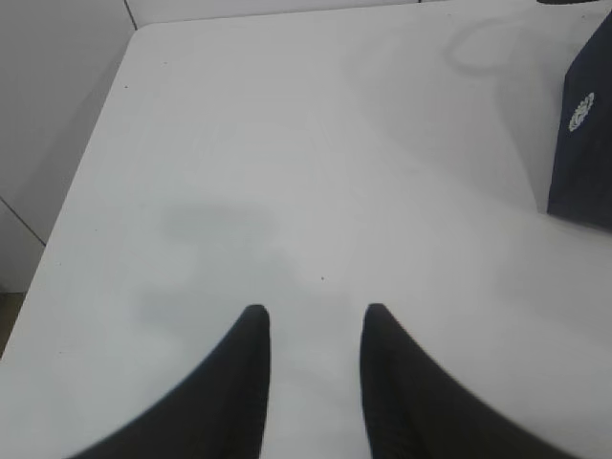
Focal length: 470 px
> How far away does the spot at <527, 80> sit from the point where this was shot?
about 51.2cm
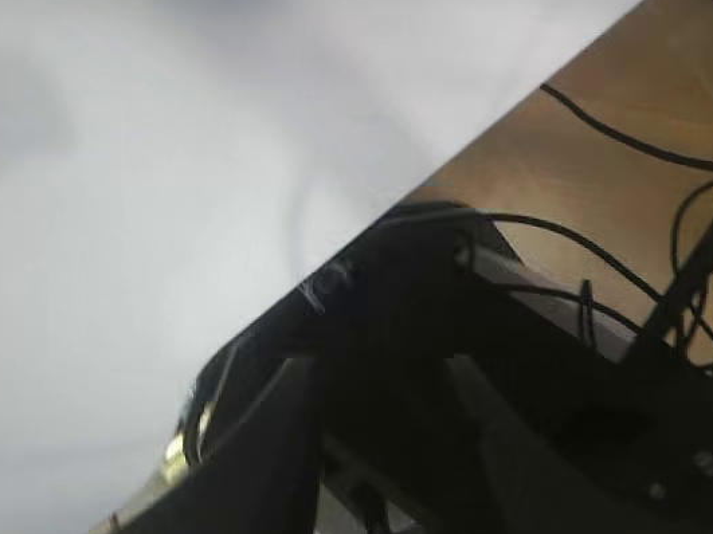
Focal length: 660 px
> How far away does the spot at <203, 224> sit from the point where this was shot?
about 28.2cm
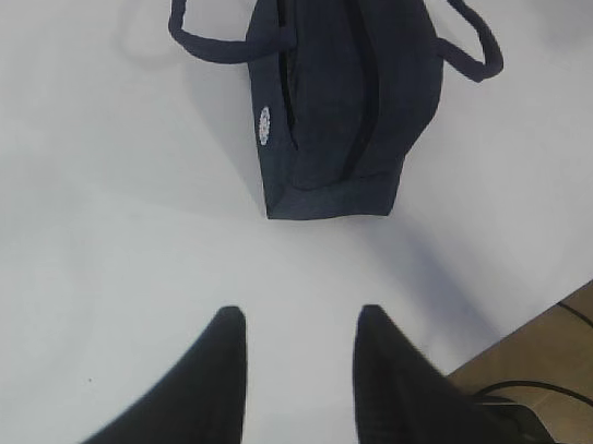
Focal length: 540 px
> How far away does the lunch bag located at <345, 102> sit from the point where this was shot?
about 35.6cm
